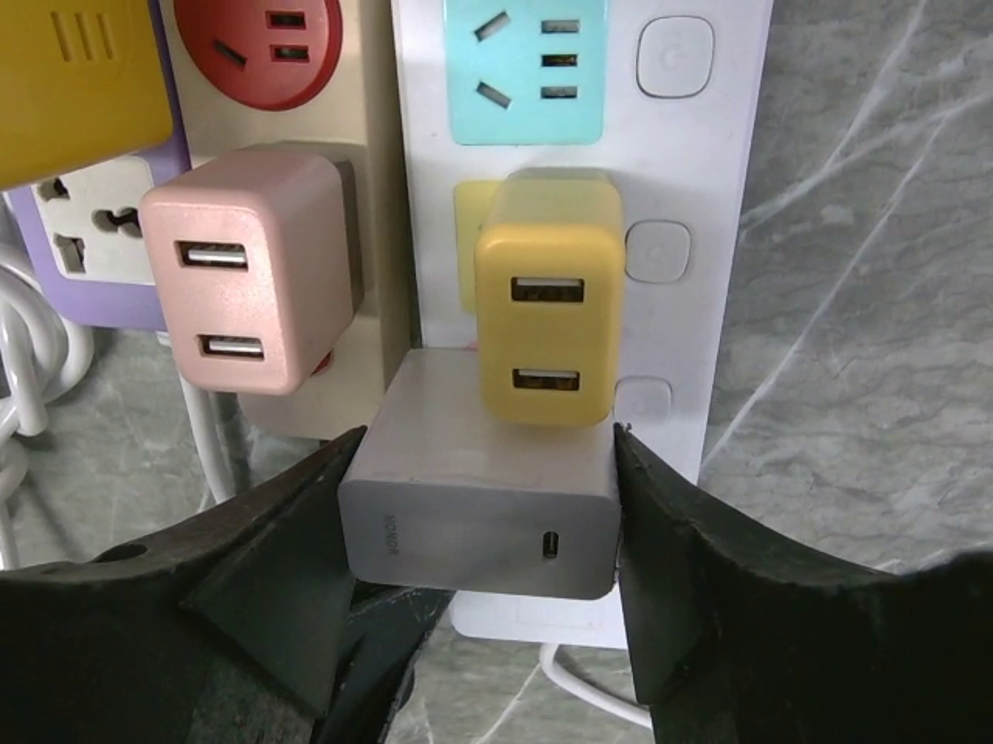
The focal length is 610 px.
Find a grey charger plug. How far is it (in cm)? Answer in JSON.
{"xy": [483, 513], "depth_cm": 11.8}
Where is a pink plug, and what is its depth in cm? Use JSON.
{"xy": [250, 296], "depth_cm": 10.9}
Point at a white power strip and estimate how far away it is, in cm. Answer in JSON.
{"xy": [698, 233], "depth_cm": 14.1}
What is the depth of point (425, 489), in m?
0.117
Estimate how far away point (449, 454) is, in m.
0.124
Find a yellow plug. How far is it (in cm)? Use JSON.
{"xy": [546, 318], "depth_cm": 10.8}
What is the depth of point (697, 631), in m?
0.078
